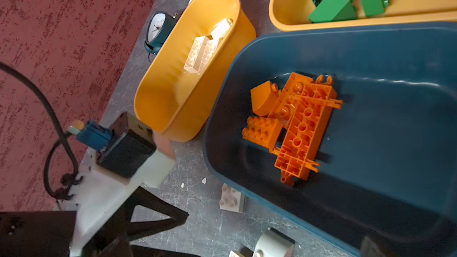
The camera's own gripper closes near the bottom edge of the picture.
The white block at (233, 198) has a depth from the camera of 295 mm.
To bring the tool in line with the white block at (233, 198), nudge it left.
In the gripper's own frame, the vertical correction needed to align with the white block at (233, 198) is 127 mm down.
